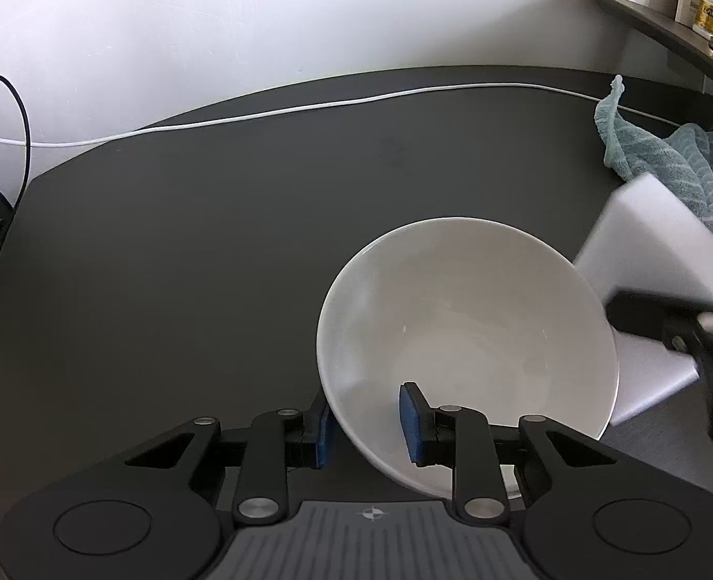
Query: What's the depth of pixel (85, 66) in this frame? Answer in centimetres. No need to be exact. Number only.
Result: 29
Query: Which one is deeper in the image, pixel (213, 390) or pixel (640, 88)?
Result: pixel (640, 88)
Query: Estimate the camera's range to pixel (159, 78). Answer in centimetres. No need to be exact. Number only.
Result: 35
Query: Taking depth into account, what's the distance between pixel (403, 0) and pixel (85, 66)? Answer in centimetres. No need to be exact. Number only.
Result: 37
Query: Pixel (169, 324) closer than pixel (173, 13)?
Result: yes
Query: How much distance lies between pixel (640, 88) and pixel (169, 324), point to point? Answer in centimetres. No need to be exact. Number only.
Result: 69
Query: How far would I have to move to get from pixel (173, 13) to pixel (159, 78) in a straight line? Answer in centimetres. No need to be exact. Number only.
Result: 8
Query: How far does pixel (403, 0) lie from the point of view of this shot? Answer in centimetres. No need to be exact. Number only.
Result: 35
